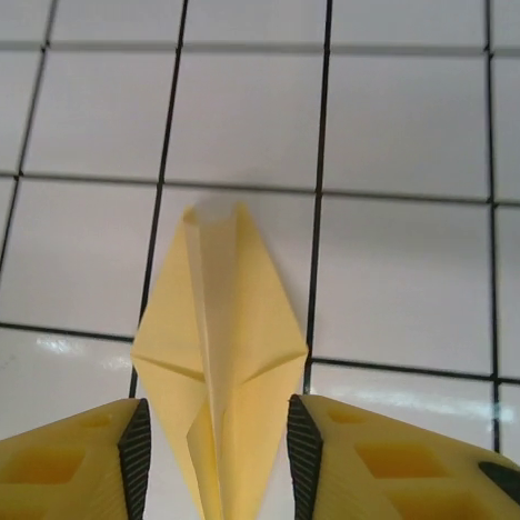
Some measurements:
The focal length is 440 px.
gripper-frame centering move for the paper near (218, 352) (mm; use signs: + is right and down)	[2, 85]
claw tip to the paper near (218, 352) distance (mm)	155
